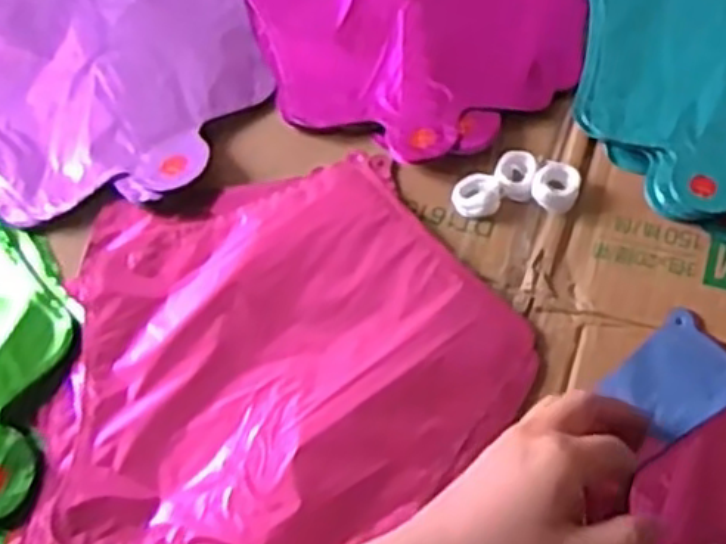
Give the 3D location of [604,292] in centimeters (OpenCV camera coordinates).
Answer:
(13.6, 1.2, 52.0)

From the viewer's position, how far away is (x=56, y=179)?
61.3 centimetres

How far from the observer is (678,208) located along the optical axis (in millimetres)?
522

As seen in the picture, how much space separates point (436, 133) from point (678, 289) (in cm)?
17.3

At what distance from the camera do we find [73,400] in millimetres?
542

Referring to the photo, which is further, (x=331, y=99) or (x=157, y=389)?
(x=331, y=99)

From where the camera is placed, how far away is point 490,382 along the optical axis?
0.499m

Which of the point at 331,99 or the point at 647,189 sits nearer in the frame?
the point at 647,189

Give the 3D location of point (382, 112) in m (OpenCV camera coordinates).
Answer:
(0.015, -0.100, 0.597)

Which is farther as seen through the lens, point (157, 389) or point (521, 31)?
point (521, 31)

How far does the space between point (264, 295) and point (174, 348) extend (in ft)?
0.177

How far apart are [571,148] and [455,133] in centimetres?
7.2

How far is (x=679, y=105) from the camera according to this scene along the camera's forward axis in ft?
1.830

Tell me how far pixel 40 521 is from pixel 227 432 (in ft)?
0.315

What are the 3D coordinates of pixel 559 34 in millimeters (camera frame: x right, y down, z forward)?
(130, -157, 608)

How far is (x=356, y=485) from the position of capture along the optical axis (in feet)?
1.591

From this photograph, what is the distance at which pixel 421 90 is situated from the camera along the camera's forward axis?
1.961 ft

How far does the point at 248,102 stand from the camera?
62.4 centimetres

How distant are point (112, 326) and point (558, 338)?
24.2 cm

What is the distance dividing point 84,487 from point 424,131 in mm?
263

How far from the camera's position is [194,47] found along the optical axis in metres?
0.645
